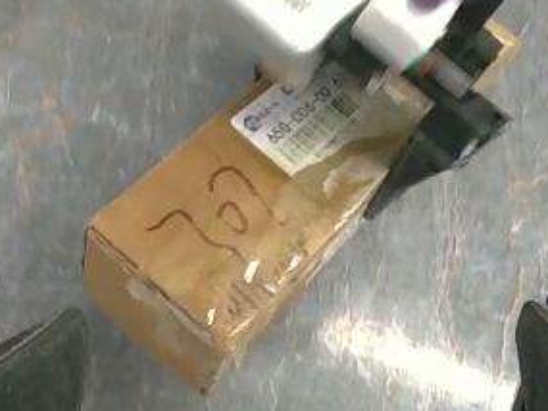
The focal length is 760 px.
The distance from the camera to the point at x=510, y=206 is 45.2 cm.
From the viewpoint of this photo, the point at x=158, y=267 is 27.7 cm away.
The range from the camera to the point at x=150, y=323 is 29.8 cm.
A string stretched from the point at x=510, y=206 to the point at x=302, y=116 would measure 18.9 cm.
The point at x=108, y=221 and the point at x=150, y=323 sit about 4.5 cm from each other.
From the camera's viewpoint, the farther of the point at x=302, y=116 and the point at x=483, y=267 is the point at x=483, y=267.
In camera coordinates, the point at x=345, y=81 has a depth of 33.2 cm.
